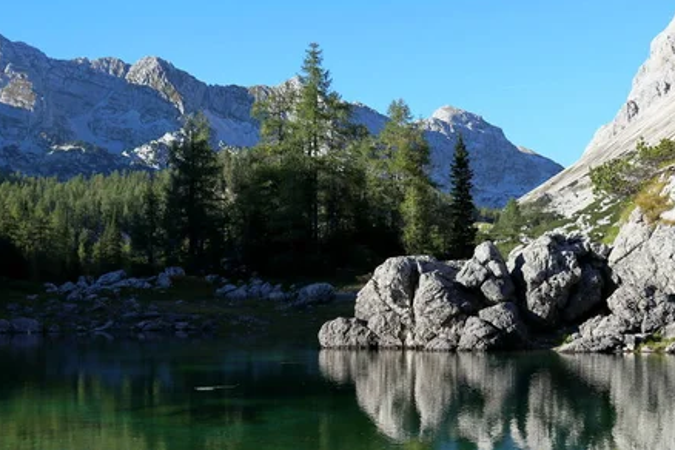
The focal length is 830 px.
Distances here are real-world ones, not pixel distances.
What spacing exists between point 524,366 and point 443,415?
13954 mm

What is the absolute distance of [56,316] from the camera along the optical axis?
63.8 m

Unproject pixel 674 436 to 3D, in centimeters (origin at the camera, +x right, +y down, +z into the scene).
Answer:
(952, 600, 2341)

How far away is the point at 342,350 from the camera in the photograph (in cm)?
5039

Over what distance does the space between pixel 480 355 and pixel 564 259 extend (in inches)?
333

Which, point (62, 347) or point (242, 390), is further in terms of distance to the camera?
point (62, 347)

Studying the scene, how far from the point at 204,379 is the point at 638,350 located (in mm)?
23510

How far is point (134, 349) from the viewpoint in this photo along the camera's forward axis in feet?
168

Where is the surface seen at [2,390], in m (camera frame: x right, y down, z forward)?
(-13.89, 6.87, 34.24)

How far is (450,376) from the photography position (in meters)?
38.0

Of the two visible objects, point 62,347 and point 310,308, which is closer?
point 62,347

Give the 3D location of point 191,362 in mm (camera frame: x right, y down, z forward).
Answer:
(-7673, 7270, 43565)

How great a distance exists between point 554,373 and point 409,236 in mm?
38152

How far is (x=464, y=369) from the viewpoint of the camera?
4069cm

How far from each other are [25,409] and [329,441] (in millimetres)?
12381

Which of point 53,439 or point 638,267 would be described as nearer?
point 53,439

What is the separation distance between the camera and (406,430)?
1007 inches

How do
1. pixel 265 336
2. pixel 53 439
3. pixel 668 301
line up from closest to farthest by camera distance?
pixel 53 439
pixel 668 301
pixel 265 336

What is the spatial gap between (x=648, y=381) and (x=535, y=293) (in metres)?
15.6

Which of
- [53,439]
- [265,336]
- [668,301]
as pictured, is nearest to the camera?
[53,439]

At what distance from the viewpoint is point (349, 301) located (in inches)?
2600

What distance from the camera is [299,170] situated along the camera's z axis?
254 feet

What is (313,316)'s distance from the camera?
62046 mm
